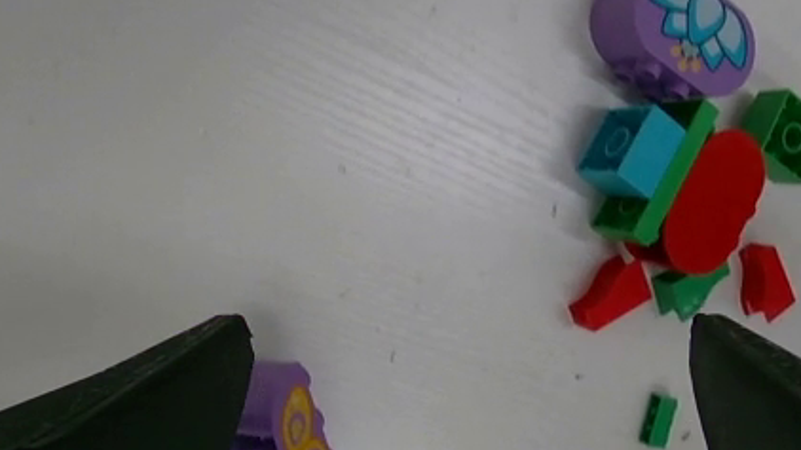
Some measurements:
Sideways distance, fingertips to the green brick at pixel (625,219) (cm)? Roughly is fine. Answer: 6cm right.
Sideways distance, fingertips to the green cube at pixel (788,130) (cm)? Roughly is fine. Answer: 14cm right.
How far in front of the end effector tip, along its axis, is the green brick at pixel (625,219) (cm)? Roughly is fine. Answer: 12cm.
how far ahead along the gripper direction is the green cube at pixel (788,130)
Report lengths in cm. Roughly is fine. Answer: 17cm.
